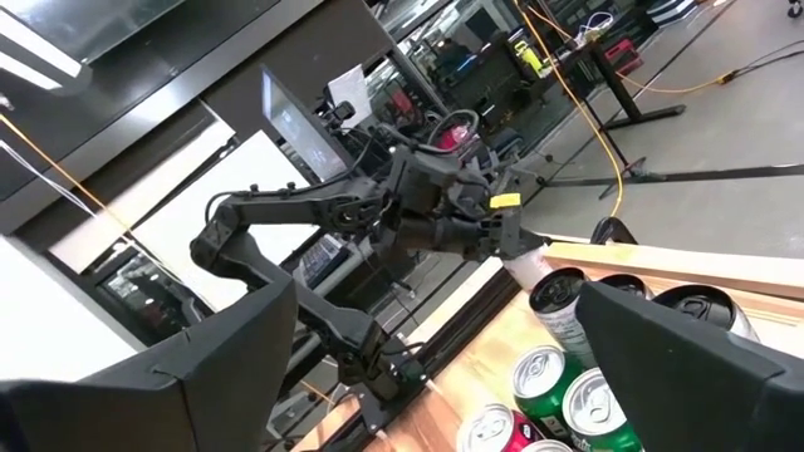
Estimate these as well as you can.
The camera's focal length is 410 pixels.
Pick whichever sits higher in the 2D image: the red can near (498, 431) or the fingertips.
the fingertips
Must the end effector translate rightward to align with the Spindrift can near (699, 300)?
yep
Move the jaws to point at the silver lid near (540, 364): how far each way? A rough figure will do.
right by 10 cm and down by 18 cm
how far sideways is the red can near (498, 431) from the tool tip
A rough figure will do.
right by 6 cm
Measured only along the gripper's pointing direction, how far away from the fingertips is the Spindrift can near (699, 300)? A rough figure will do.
12 cm
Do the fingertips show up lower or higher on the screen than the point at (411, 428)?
higher
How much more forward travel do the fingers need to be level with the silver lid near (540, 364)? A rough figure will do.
18 cm
